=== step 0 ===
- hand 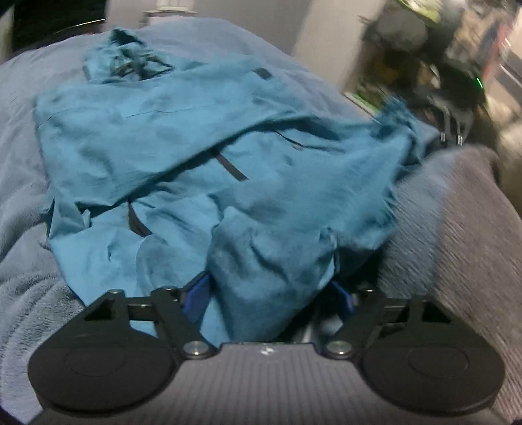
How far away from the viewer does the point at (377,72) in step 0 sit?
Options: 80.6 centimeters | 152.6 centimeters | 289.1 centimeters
152.6 centimeters
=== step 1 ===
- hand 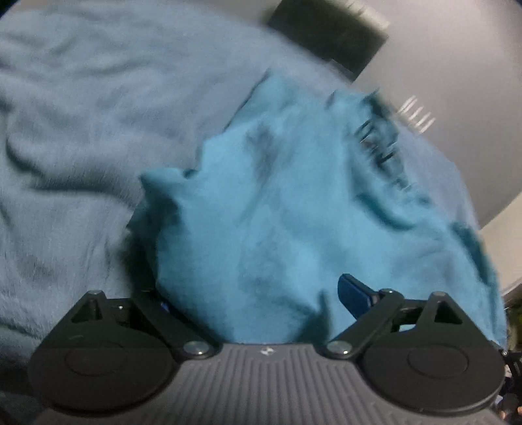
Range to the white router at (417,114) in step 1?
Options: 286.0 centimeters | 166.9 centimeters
166.9 centimeters
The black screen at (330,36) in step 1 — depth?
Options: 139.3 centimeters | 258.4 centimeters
139.3 centimeters
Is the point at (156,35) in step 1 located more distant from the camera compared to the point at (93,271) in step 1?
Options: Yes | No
Yes
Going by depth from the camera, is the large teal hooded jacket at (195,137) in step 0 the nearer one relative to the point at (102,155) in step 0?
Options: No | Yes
No
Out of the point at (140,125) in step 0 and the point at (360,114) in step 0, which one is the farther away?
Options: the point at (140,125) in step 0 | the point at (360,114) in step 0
the point at (360,114) in step 0
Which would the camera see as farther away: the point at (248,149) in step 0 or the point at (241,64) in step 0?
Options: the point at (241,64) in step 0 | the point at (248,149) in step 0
the point at (241,64) in step 0
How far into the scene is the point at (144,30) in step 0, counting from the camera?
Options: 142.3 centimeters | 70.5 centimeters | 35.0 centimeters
70.5 centimeters
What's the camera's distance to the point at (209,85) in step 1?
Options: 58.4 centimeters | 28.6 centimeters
28.6 centimeters
